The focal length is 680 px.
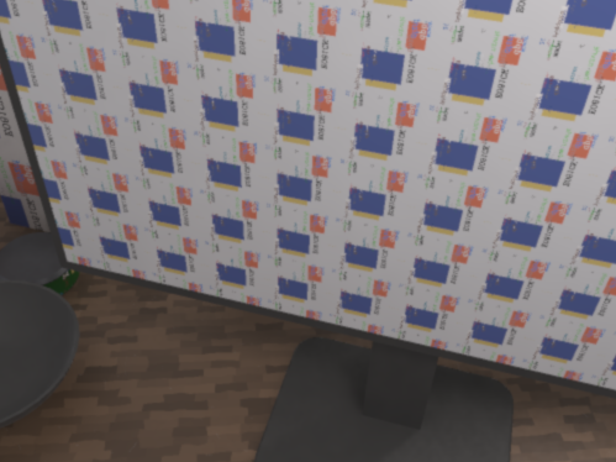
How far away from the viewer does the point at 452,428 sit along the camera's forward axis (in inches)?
24.91

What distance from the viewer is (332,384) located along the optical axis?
664 mm

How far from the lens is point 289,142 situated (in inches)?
17.45

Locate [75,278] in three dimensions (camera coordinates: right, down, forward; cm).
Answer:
(-25.6, 5.2, 76.1)

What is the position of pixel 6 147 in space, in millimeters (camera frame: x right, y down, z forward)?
(-327, -91, 749)

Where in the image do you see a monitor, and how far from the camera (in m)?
(463, 163), 0.417 m

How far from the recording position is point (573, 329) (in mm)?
481

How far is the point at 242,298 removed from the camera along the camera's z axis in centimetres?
56.1

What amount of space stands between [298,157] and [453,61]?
4.84 inches

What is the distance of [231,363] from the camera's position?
0.692m

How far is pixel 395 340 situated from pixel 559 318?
0.128 metres

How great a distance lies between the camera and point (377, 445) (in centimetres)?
61.8

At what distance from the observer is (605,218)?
0.414m

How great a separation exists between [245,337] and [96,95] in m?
0.333
